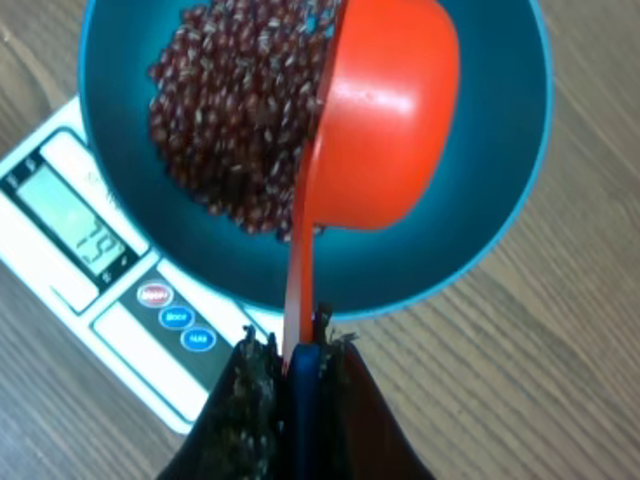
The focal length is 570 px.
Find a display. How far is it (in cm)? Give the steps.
Position in the image: (46, 192)
Edge pixels: (29, 177), (111, 262)
Apparent size = √((111 - 29)² + (262 - 177)²) = 118 px
Physical size ≈ 5.2 cm
Depth = focal length × physical size / apparent size = 570 × 5.2 / 118 = 25.1 cm
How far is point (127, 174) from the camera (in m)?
0.197
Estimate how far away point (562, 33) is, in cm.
33.2
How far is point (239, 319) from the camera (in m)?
0.262
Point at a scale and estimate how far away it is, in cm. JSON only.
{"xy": [157, 324], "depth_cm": 25.7}
